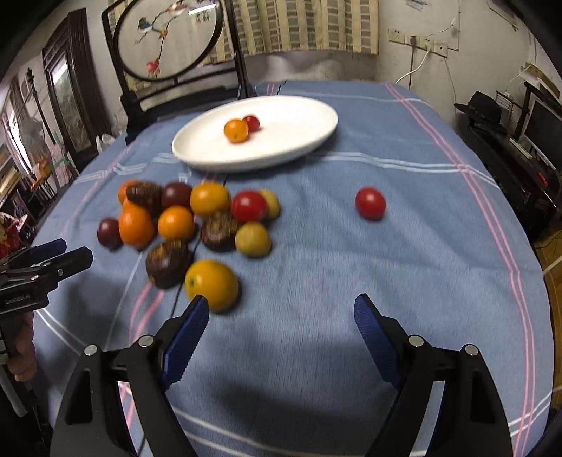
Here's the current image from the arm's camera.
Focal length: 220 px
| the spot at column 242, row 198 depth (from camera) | 172 millimeters. |
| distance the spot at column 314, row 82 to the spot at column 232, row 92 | 276 millimeters. |
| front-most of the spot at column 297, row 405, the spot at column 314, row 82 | The spot at column 297, row 405. |
